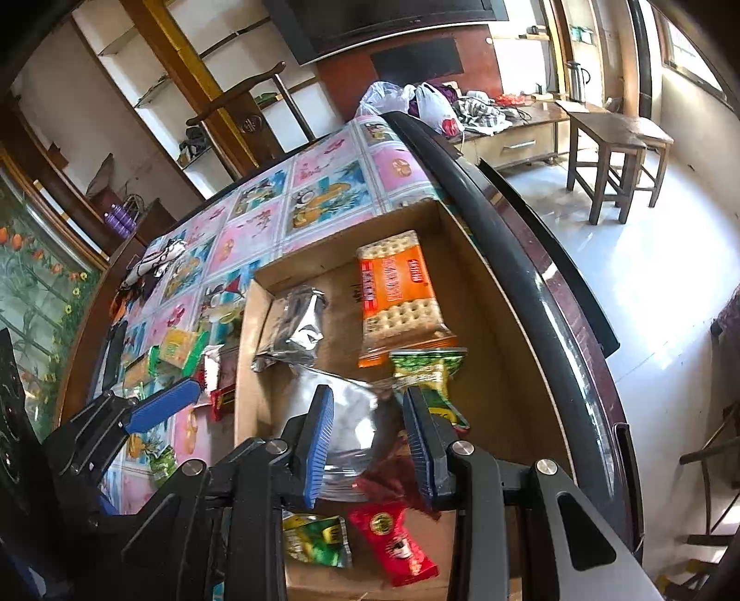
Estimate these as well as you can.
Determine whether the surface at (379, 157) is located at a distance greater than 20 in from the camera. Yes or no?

no

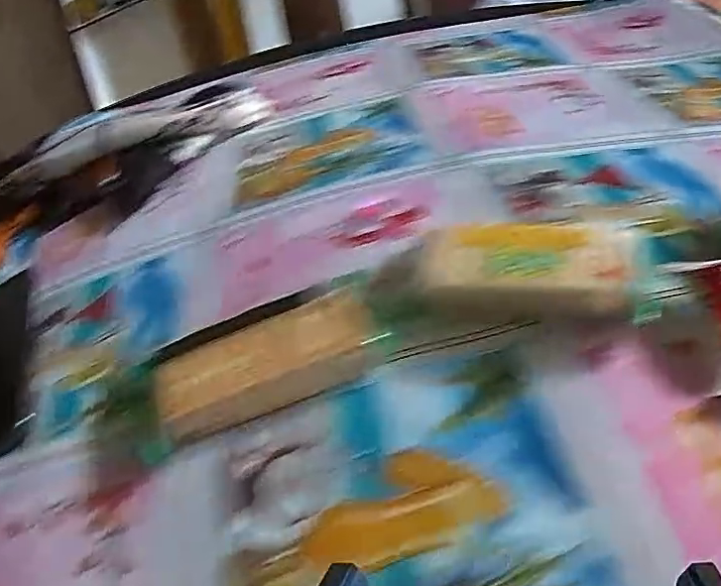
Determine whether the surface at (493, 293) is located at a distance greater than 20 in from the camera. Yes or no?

no

